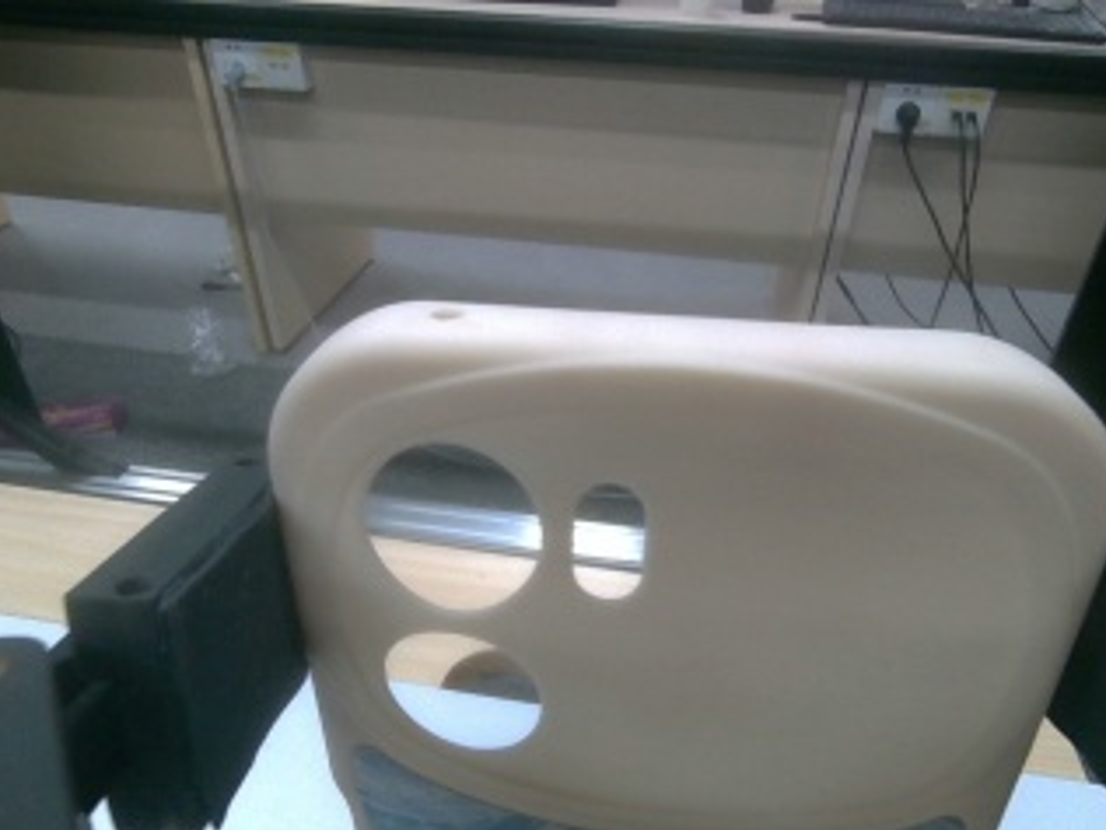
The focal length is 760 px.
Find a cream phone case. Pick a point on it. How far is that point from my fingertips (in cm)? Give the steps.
Where the fingertips would meet: at (633, 465), depth ≈ 11.2 cm
Cream phone case: at (691, 579), depth ≈ 7.5 cm
Ahead = object depth - fingertip depth = 7.5 - 11.2 = -3.7 cm
Right of the fingertips ≈ 0.3 cm
Down from the fingertips ≈ 0.9 cm
Total distance = sqrt(ahead^2 + right^2 + down^2) = sqrt((-3.7)^2 + 0.3^2 + 0.9^2) = 3.8 cm
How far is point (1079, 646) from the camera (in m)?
0.080
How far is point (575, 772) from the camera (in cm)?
8.5
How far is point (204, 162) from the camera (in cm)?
153.4
